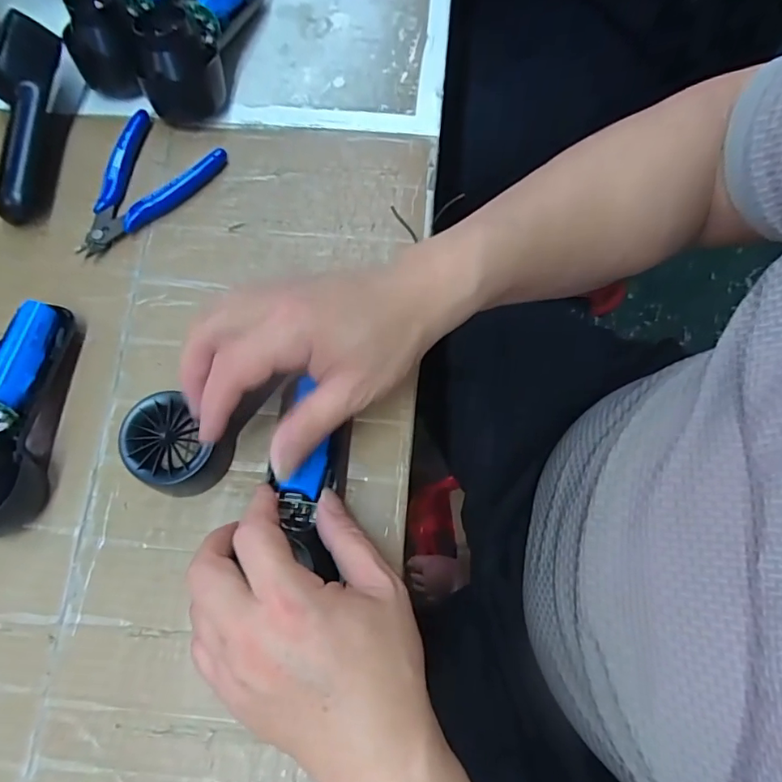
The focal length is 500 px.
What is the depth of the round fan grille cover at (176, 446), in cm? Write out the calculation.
Edges: (127, 413), (221, 479)
True size parallel to the image plane ≈ 7.0 cm
Apparent size = √((221 - 127)² + (479 - 413)²) = 115 px
Depth = focal length · true size / apparent size = 500 · 7.0 / 115 = 30.4 cm
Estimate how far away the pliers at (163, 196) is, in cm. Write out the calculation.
Edges: (147, 111), (77, 252)
True size parallel to the image plane ≈ 11.4 cm
Apparent size = √((147 - 77)² + (252 - 111)²) = 157 px
Depth = focal length · true size / apparent size = 500 · 11.4 / 157 = 36.3 cm
